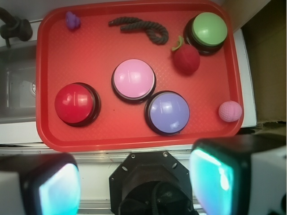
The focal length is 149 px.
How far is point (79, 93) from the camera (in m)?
0.262
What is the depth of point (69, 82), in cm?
29.4
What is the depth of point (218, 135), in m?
0.283
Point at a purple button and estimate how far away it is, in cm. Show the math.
Position in the image: (169, 112)
Opposite edges: (145, 113), (189, 113)
Apparent size = 189 - 145 = 44 px
True size ≈ 8.2 cm
Distance from the camera = focal length * true size / apparent size = 149 * 8.2 / 44 = 27.8 cm
